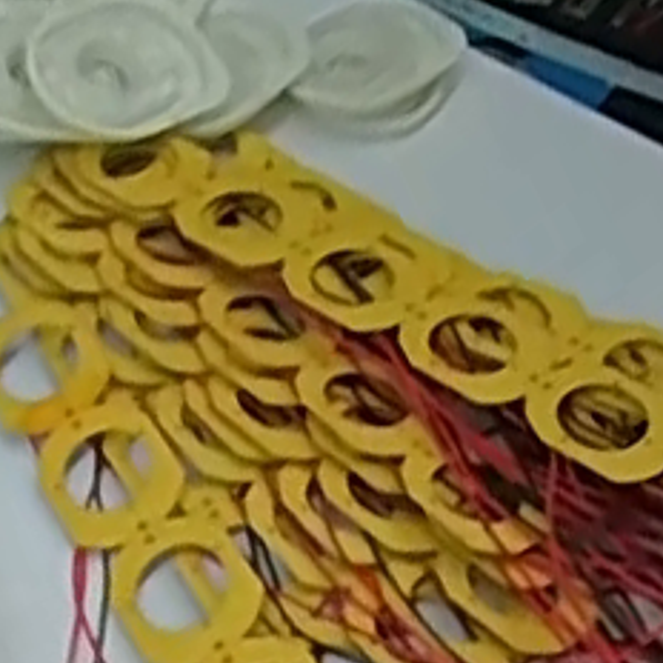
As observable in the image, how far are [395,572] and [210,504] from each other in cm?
4.9

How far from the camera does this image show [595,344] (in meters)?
0.415

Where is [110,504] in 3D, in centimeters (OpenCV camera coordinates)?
(-5.4, 4.2, 39.3)

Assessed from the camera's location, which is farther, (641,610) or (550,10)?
(550,10)

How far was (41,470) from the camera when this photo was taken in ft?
1.311

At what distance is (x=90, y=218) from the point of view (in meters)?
0.448

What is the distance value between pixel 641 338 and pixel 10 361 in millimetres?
166

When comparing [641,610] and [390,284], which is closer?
[641,610]

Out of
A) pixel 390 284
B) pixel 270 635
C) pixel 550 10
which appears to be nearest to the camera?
pixel 270 635

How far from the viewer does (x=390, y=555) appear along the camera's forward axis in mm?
381

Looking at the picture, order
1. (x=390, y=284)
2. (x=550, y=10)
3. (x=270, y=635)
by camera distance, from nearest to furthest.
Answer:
(x=270, y=635)
(x=390, y=284)
(x=550, y=10)

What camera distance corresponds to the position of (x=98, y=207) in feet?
1.476

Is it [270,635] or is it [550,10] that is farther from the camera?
[550,10]

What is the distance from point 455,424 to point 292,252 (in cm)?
7.0

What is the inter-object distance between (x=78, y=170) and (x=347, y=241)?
8.2cm

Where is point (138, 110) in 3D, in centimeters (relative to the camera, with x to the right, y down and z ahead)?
(-5.6, -6.4, 46.4)

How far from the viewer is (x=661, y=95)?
0.564 metres

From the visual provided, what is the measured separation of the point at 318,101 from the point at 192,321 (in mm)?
98

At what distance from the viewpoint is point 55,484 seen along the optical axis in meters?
0.397

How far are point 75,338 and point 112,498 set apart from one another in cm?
4.9

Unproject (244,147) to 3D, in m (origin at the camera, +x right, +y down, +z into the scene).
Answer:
(-0.026, -0.055, 0.480)

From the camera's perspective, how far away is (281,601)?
1.230 feet

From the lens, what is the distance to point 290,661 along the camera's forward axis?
361 mm
